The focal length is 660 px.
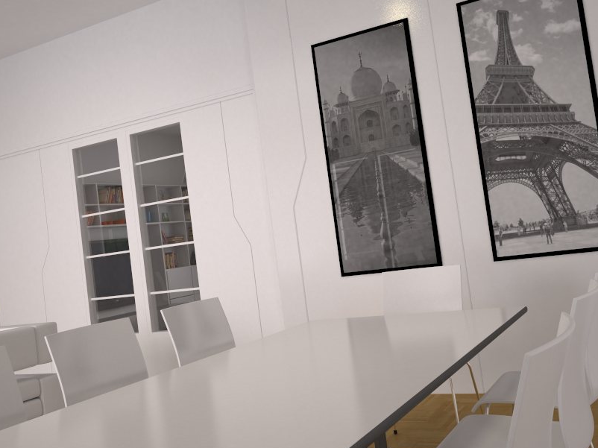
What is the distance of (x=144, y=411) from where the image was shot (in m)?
2.05

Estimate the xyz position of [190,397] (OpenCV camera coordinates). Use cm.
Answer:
(-35, 56, 215)

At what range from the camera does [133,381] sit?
3.03 m

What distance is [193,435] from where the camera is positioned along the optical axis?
5.55 feet

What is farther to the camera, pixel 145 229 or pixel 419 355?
pixel 145 229

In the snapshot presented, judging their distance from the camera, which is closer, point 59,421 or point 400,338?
point 59,421

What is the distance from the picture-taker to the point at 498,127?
4.35 m

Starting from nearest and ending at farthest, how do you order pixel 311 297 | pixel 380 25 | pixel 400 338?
pixel 400 338, pixel 380 25, pixel 311 297

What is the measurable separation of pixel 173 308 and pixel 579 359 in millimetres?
2138

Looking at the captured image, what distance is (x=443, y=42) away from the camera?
14.8ft

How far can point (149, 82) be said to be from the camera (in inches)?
237

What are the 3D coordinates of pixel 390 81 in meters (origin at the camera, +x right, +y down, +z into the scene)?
(0.66, -1.02, 4.70)

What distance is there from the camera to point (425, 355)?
2324 mm

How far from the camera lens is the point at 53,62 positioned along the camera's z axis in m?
6.63

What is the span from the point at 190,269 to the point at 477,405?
12.3ft

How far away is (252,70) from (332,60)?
0.86 metres

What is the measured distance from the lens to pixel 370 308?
4.87 m

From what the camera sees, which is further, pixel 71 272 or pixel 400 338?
pixel 71 272

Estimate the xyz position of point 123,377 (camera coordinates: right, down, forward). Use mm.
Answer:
(-782, 684, 2993)

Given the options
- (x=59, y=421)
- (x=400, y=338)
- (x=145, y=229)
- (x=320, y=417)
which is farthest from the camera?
(x=145, y=229)

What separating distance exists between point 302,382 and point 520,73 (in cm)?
296

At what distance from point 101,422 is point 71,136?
16.4ft

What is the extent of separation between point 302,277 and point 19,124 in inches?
146
